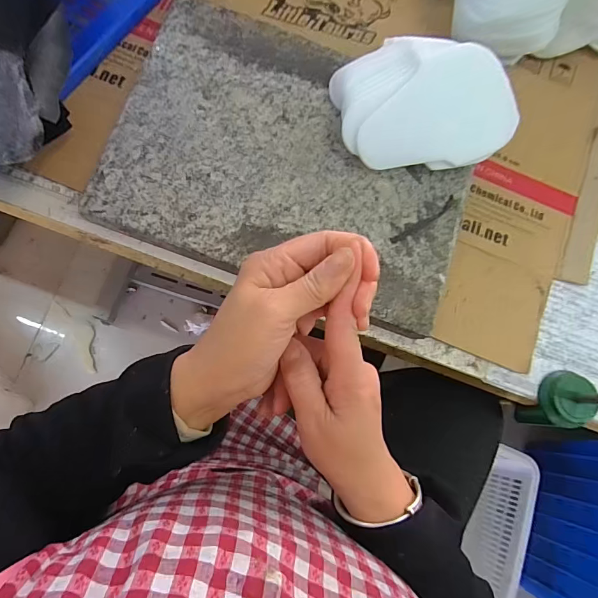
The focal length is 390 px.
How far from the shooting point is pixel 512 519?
970 mm

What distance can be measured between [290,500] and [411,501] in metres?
0.09

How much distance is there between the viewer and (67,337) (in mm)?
1053

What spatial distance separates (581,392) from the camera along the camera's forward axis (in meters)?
0.46

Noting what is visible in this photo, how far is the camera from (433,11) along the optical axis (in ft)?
1.92

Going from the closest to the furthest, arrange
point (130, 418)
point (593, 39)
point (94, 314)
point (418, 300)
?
point (130, 418), point (418, 300), point (593, 39), point (94, 314)

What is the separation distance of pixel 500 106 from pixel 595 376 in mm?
323

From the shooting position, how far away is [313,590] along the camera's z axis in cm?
19.7

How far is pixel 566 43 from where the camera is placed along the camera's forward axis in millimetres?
579

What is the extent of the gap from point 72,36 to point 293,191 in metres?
0.32

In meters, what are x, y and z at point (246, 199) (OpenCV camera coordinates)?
(-0.061, -0.106, 0.435)

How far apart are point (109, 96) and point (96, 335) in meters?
0.80

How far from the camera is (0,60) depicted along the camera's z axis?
0.35m

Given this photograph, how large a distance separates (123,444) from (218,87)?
0.41 m

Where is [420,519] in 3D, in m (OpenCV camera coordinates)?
(0.087, 0.162, 0.287)

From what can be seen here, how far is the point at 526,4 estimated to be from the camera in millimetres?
523

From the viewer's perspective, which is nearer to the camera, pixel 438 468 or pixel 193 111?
pixel 193 111

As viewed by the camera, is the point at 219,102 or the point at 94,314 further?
the point at 94,314

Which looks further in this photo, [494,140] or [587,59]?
[587,59]

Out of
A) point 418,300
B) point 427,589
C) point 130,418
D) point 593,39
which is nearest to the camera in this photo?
point 130,418

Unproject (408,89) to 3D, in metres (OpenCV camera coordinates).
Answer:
(0.108, -0.215, 0.452)

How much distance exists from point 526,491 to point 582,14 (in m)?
0.93

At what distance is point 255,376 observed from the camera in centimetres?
24.2
